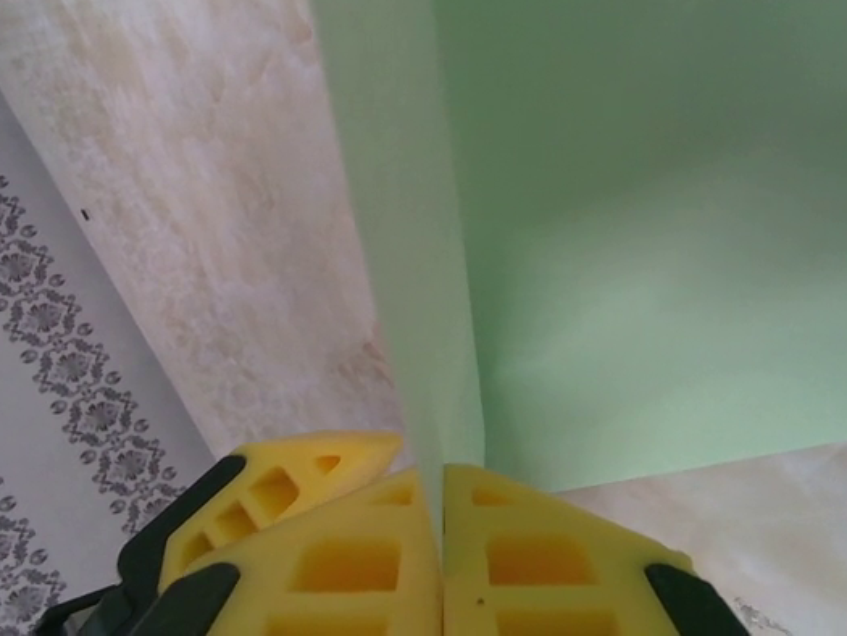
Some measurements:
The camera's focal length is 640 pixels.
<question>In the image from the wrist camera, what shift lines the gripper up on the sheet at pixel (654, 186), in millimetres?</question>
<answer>Right by 35 mm, up by 36 mm</answer>
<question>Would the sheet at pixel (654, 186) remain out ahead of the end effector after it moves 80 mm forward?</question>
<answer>No</answer>
